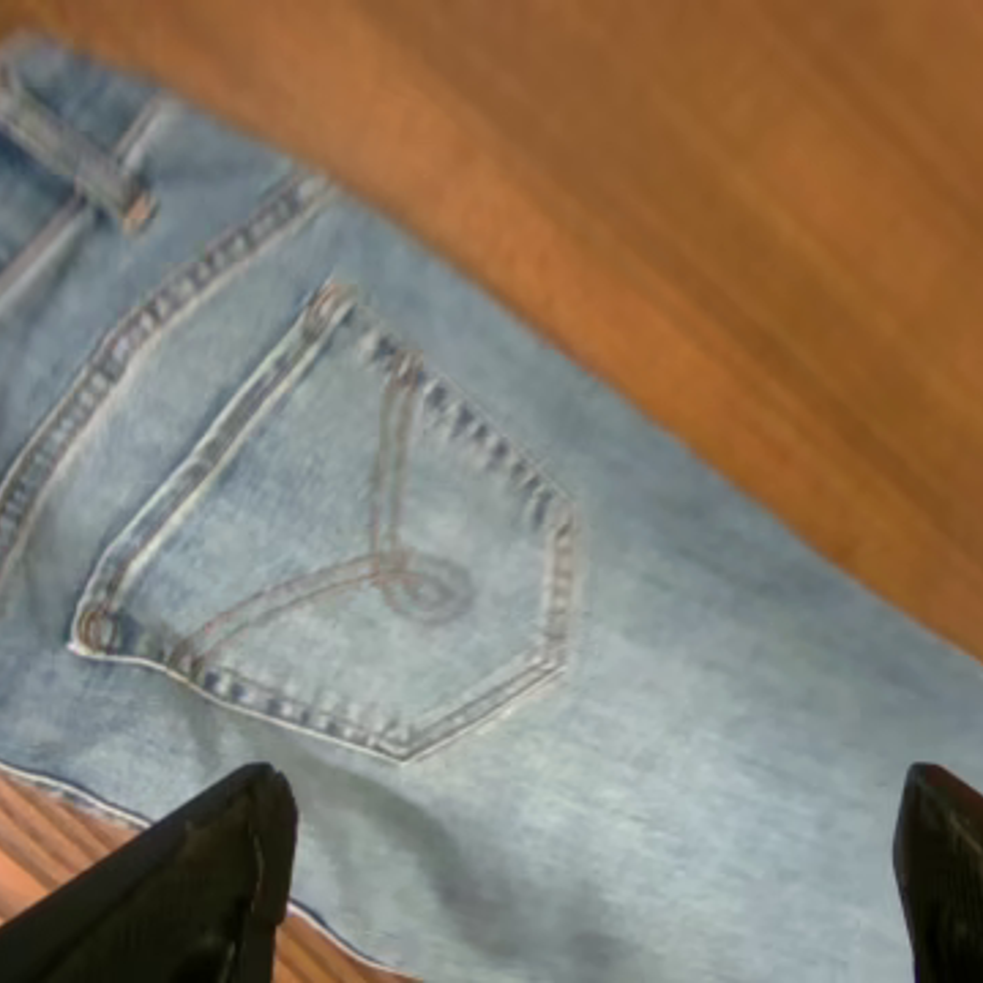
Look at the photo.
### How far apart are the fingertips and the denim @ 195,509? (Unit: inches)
9.6 inches

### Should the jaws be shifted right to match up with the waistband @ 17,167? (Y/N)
N

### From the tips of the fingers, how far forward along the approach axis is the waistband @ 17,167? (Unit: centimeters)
23.3 centimeters

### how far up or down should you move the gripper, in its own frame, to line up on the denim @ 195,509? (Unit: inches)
down 2.5 inches

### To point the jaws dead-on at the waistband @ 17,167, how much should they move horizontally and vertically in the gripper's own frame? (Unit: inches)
left 7.5 inches, then up 1.6 inches

